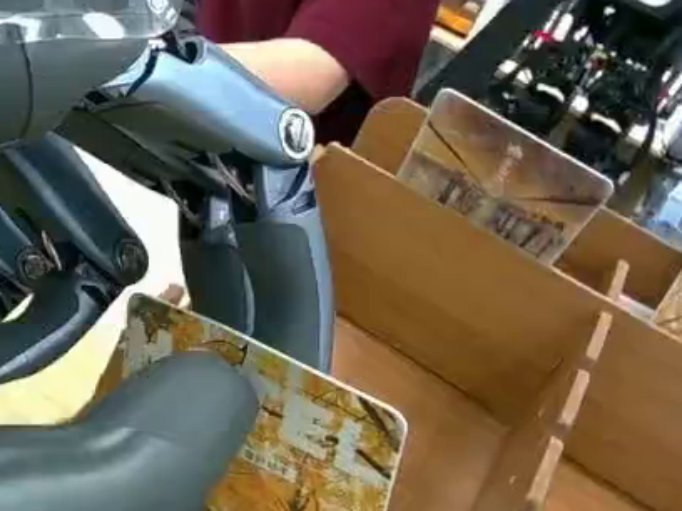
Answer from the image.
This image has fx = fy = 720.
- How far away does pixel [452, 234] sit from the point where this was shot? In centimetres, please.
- 22.4 centimetres
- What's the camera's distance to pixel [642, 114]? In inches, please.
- 74.3 inches
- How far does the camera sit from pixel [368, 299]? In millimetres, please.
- 241 millimetres
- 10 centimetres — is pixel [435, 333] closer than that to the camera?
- no
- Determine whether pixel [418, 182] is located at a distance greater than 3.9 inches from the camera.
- yes
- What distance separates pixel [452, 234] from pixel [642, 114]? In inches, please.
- 72.4 inches
